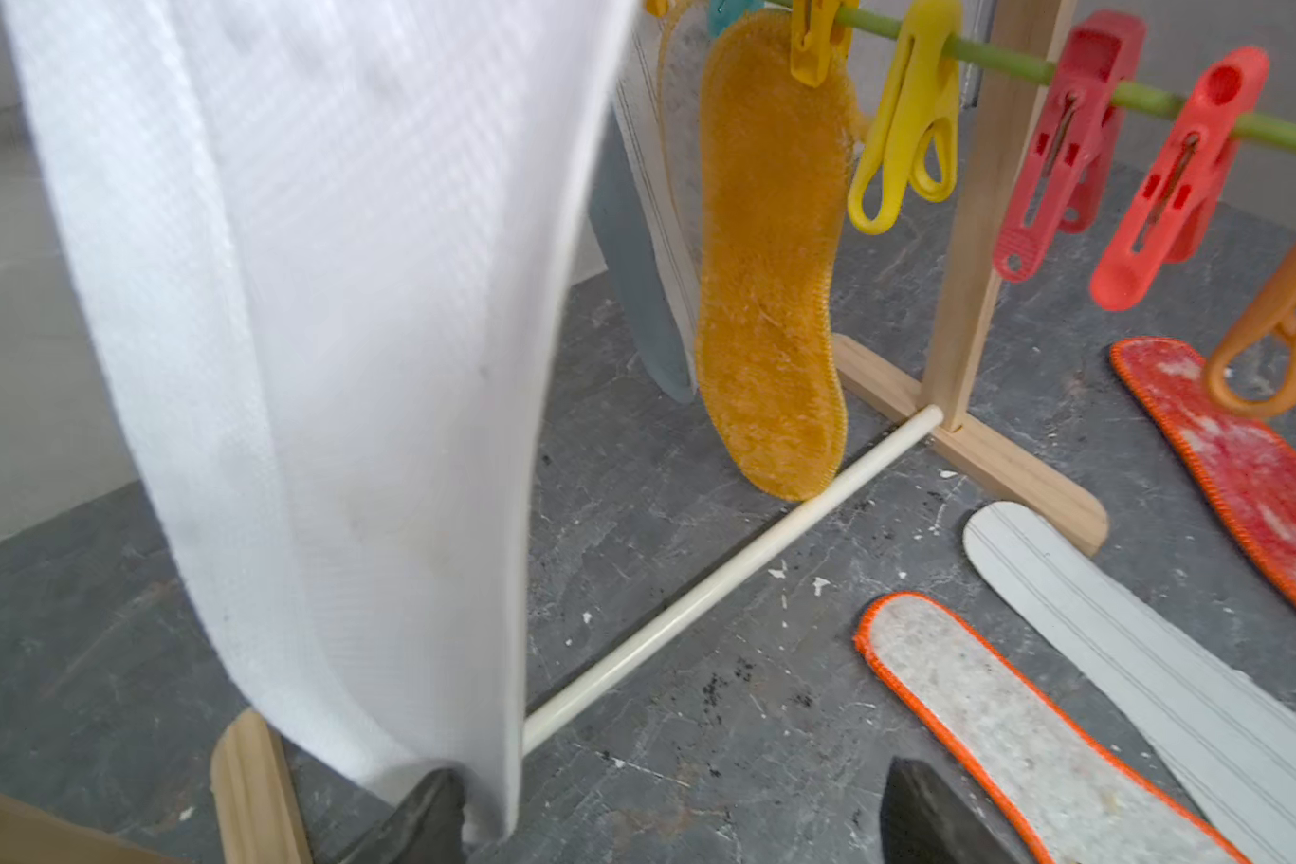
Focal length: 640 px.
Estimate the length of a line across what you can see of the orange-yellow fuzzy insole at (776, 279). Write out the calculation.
Physical span ≈ 22.4 cm
Opposite edges: (773, 494), (782, 11)
Apparent span = √((782 - 773)² + (494 - 11)²) = 483 px
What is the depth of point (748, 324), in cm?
28.1
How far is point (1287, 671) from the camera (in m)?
0.301
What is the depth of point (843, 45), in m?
0.196
